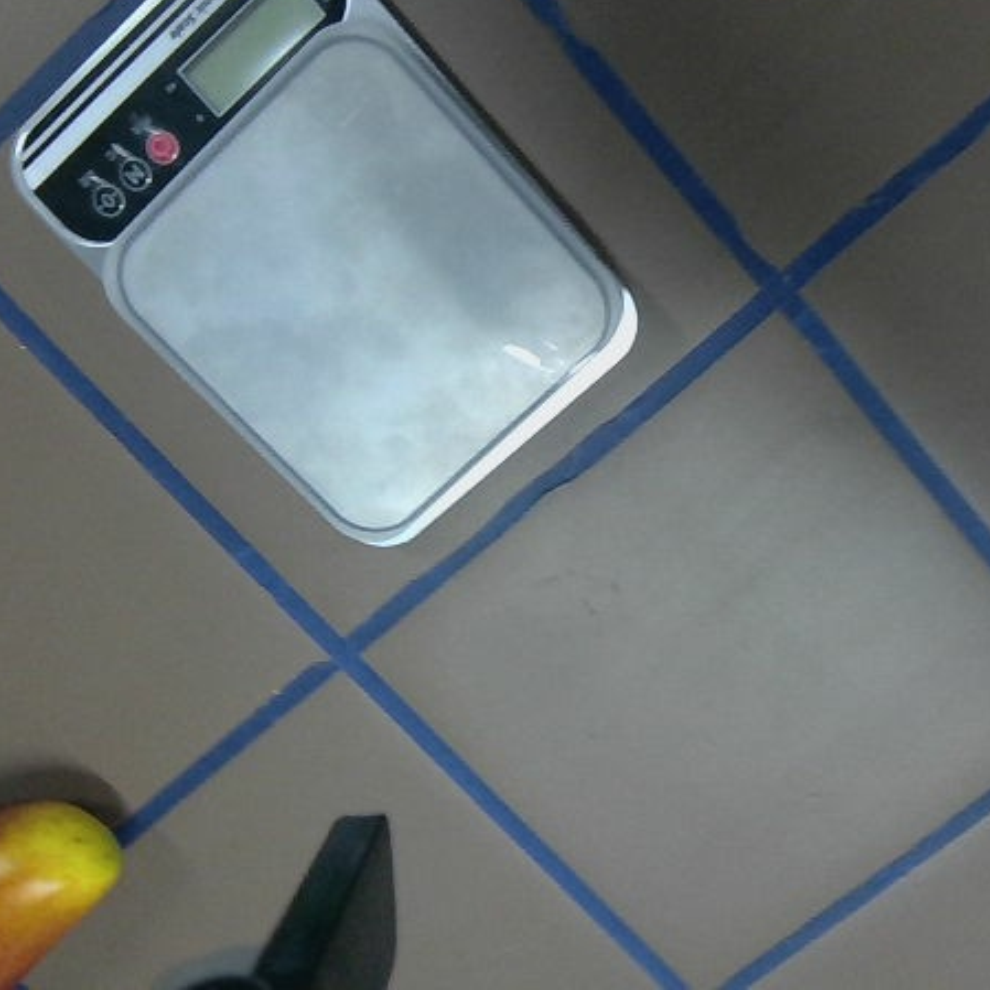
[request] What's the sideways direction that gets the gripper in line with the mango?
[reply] left
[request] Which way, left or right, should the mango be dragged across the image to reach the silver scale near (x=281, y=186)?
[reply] right
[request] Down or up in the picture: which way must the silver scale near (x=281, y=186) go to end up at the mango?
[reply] down
